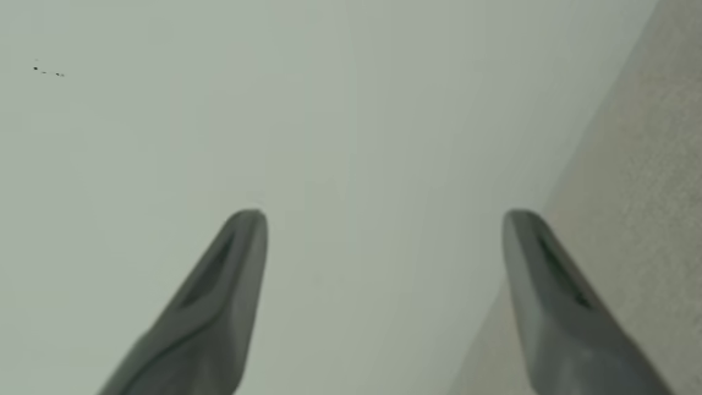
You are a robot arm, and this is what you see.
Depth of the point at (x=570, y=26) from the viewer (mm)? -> 552 mm
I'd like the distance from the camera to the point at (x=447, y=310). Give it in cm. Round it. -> 78 cm
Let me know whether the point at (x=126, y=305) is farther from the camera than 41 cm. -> yes
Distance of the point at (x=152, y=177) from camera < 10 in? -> no
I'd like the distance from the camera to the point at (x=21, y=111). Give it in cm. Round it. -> 70 cm
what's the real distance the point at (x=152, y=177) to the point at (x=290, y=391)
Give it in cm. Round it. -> 40 cm
